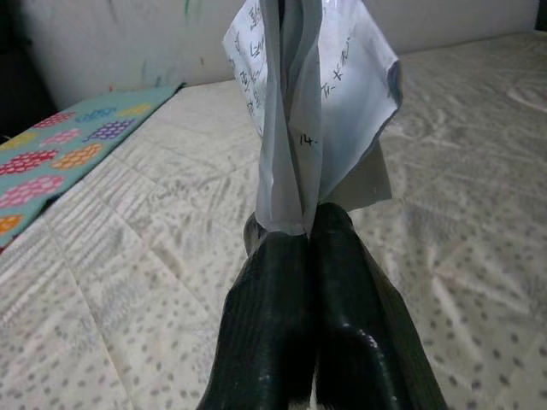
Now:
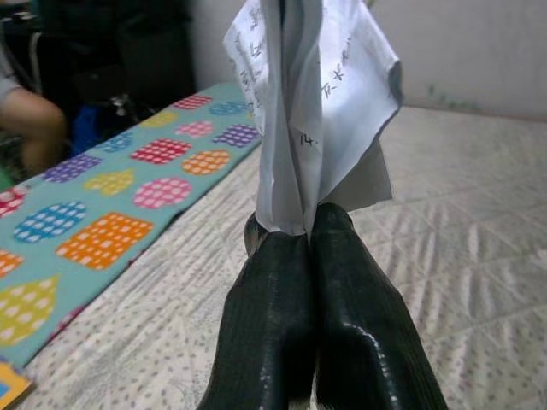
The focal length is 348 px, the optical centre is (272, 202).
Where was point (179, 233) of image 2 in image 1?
[57, 213]
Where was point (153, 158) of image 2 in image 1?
[16, 169]
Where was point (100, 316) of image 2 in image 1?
out of view
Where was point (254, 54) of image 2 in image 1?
moved
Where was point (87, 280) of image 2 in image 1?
out of view
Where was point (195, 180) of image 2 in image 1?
[68, 172]
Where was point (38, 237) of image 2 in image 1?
out of view
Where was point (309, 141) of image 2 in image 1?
moved
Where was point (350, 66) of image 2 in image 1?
moved
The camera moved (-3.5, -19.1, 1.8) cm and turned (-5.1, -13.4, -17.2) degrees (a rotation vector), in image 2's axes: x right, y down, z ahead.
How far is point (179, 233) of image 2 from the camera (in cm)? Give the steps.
In image 1: (57, 213)
Lens distortion: small
Corrected for the turn = (57, 213) rotated by (5.1, 13.4, 17.2) degrees = (165, 136)
Disparity in y = 136 - 233 = -97 px
Pixels from centre = 136 - 202 = -66 px
Depth = (focal length * move down - pixels from centre * move ahead) / disparity = (348 * (-19.1) - (-66) * 1.8) / (-97) = (-6646.8 - (-118.8)) / (-97) = -6528 / (-97) = 67.3 cm
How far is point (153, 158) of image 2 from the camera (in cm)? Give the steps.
In image 1: (16, 169)
Lens distortion: small
Corrected for the turn = (16, 169) rotated by (5.1, 13.4, 17.2) degrees = (143, 88)
Disparity in y = 88 - 158 = -70 px
Pixels from centre = 88 - 202 = -114 px
Depth = (focal length * move down - pixels from centre * move ahead) / disparity = (348 * (-19.1) - (-114) * 1.8) / (-70) = (-6646.8 - (-205.2)) / (-70) = -6441.6 / (-70) = 92.0 cm
